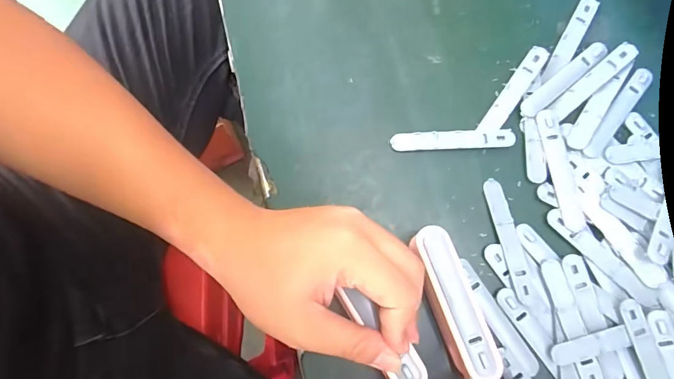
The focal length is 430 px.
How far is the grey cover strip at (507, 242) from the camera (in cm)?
32.0
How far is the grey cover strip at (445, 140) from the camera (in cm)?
33.7
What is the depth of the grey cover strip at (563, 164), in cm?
32.8
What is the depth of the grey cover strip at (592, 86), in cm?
34.1
